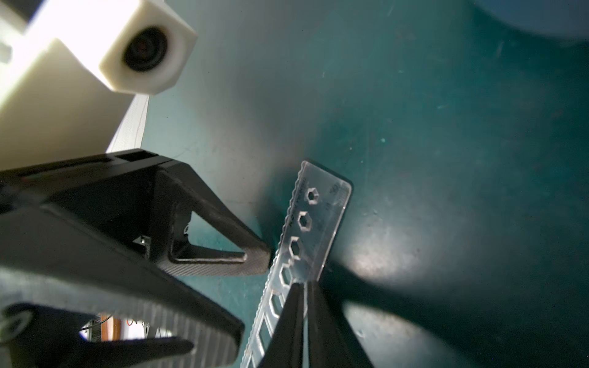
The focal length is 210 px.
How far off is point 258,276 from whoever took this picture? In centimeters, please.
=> roughly 13.5 cm
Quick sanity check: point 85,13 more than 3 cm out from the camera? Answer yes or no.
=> yes
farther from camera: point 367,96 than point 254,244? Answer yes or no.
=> no
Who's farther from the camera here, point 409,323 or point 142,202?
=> point 142,202
